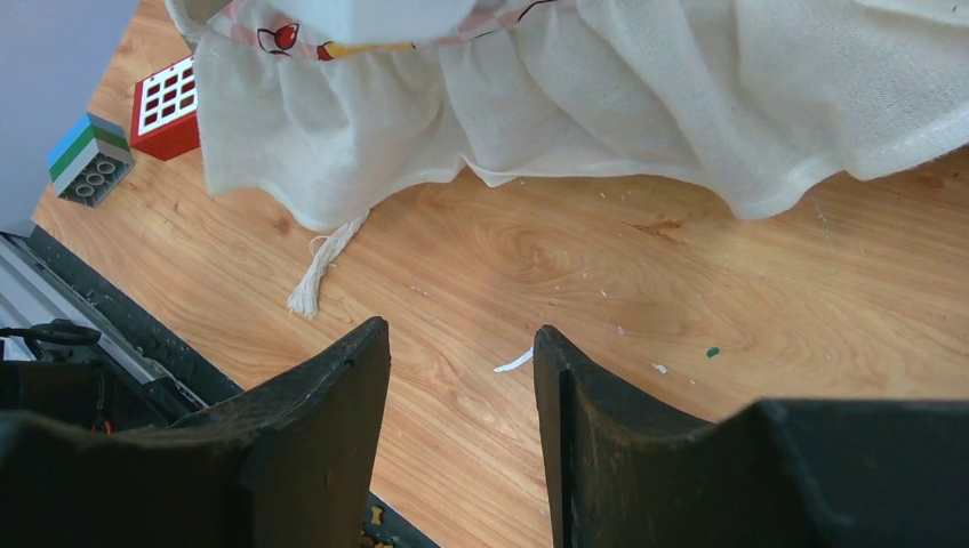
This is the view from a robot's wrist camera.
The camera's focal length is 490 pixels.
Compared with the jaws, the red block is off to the left.
